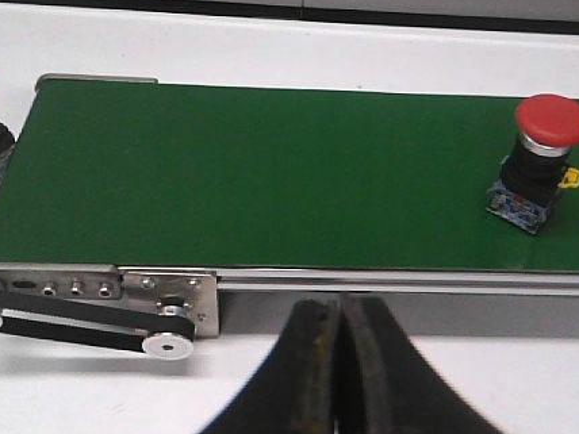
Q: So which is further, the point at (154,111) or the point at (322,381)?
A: The point at (154,111)
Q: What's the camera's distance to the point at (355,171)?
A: 41.0 cm
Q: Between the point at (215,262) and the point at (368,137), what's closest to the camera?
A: The point at (215,262)
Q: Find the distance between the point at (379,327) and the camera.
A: 10.4 cm
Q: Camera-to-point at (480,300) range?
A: 43.7 cm
